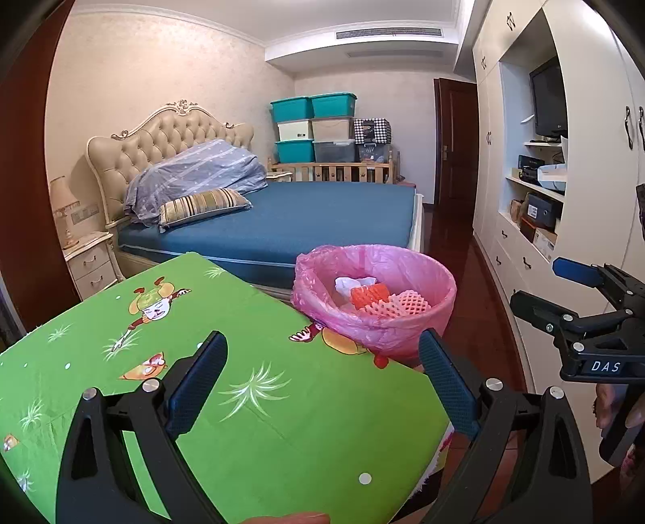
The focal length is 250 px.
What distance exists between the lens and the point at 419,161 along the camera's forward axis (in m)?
3.453

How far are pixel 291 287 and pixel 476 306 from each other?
4.210 feet

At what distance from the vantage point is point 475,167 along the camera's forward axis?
9.675 ft

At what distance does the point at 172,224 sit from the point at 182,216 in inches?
2.83

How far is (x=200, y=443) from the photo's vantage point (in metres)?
0.155

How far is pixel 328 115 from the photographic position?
287.3 centimetres

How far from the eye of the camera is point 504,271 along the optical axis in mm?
1367

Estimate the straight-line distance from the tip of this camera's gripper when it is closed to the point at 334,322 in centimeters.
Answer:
16.1

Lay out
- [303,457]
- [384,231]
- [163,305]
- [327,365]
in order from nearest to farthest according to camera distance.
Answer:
[303,457], [327,365], [163,305], [384,231]

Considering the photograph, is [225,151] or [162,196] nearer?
[162,196]

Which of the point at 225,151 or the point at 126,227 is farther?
the point at 225,151

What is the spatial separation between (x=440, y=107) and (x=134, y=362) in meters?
4.021

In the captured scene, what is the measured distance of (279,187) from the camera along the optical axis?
212.5cm

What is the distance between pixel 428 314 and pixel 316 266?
198mm

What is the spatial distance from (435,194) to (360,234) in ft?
10.454

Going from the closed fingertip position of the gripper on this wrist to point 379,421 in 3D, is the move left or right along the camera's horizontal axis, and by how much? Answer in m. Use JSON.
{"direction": "right", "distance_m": 0.049}

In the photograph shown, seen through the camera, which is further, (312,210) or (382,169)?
(382,169)

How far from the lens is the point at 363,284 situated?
46.2 cm

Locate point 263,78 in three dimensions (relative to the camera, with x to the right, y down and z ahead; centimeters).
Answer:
(-89.8, -275.5, 281.6)

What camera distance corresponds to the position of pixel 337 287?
396 millimetres

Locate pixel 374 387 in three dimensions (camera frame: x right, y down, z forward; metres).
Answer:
(0.049, 0.118, 0.216)

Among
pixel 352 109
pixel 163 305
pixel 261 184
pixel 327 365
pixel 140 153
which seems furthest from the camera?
pixel 352 109

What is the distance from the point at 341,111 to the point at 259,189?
166.2 centimetres

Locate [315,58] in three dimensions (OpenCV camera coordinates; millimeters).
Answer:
(-144, -3171, 2818)

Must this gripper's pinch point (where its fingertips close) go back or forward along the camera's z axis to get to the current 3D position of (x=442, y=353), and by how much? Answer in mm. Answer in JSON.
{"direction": "back", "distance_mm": 42}

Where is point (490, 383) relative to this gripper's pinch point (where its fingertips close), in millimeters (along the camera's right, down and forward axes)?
(58, 7, -65)

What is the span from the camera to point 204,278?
41.8 cm
